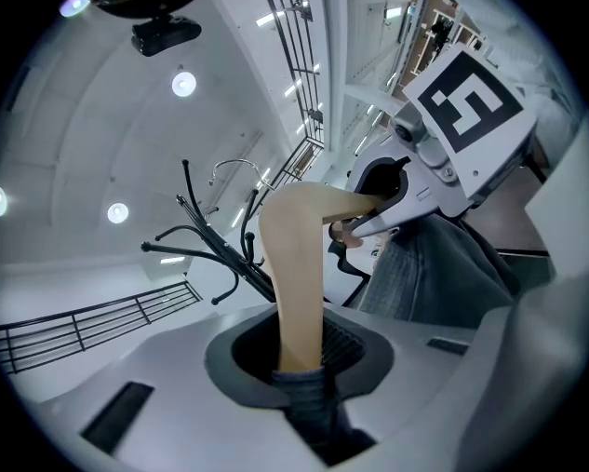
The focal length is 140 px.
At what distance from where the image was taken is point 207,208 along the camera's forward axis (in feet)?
16.475

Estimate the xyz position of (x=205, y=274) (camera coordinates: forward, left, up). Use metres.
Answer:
(3.114, 2.230, -0.957)

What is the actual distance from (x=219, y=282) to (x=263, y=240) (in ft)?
11.559

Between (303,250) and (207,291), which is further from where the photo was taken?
(207,291)

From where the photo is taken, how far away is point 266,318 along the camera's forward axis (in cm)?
7.9

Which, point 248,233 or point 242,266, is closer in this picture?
point 248,233

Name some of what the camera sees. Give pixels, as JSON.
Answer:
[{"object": "garment", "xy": [435, 276]}]

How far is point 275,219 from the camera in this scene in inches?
4.18

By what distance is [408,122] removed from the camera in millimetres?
77

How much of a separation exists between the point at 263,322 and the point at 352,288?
3.148m

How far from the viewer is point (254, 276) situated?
0.357m

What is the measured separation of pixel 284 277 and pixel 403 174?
134 millimetres

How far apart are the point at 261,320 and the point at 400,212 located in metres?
0.141

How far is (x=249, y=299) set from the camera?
9.001 feet

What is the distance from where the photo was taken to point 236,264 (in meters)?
0.359

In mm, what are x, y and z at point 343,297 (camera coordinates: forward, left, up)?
(2759, -1046, -1310)

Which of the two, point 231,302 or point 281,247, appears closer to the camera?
point 281,247

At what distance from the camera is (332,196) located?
0.407 feet
